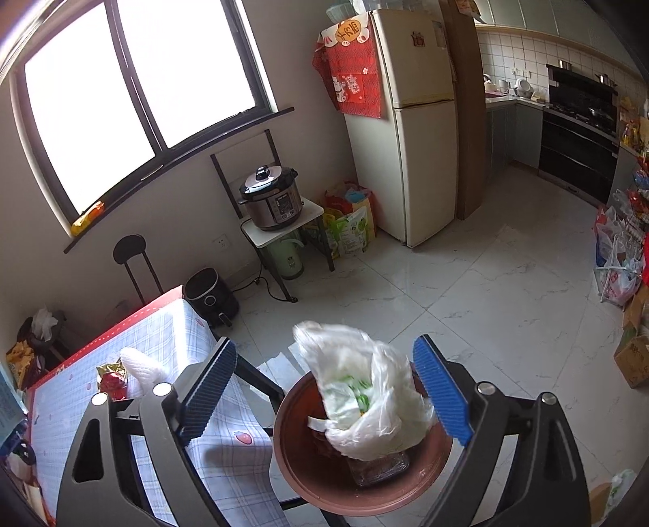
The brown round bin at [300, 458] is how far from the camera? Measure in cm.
31.1
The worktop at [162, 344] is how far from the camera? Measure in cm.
44.7
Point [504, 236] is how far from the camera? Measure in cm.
137.2
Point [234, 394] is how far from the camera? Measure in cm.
39.4
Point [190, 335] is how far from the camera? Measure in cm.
45.0
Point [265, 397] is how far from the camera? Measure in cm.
108.3
